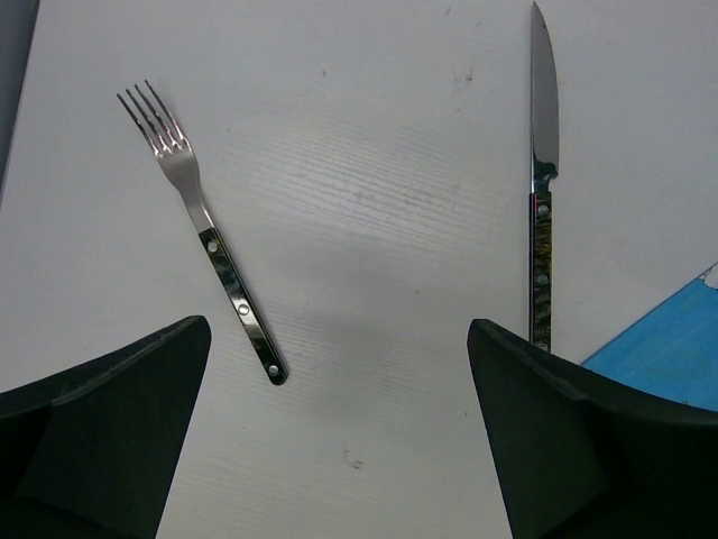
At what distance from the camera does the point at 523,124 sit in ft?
0.940

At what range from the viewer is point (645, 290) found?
0.965ft

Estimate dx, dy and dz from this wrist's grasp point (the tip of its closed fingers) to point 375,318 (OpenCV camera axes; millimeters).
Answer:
(19, 12, 151)

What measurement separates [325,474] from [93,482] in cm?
24.9

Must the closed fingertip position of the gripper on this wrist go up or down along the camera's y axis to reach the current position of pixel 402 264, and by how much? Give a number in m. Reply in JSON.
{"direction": "up", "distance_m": 0.025}

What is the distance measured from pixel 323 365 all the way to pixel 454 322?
0.095 m

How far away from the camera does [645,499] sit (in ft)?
0.202

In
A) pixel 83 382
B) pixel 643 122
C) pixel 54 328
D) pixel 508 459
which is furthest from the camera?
pixel 54 328

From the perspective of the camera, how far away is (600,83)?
0.283 metres

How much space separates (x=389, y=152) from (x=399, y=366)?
0.145 m

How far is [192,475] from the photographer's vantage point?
313 mm

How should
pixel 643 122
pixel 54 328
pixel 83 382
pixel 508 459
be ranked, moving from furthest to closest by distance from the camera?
pixel 54 328 > pixel 643 122 > pixel 508 459 > pixel 83 382

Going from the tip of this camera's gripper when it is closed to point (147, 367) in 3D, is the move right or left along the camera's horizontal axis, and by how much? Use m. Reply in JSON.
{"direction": "left", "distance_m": 0.045}

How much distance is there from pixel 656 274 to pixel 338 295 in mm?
216

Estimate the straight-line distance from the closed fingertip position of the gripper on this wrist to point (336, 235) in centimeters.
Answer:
15.3

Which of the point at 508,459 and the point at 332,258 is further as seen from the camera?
the point at 332,258

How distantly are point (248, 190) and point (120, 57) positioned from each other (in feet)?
0.401

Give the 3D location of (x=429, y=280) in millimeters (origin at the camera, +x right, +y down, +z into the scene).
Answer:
(50, 2, 297)

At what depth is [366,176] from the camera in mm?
292

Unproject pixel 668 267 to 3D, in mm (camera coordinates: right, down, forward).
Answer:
(211, -6, 292)

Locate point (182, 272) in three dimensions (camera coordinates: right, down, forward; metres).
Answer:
(-0.118, -0.003, 0.301)

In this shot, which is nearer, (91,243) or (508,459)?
(508,459)

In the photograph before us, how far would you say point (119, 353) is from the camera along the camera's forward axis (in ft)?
0.353

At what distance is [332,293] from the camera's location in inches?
11.78

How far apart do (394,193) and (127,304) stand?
0.656ft

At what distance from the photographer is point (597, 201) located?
0.290 m
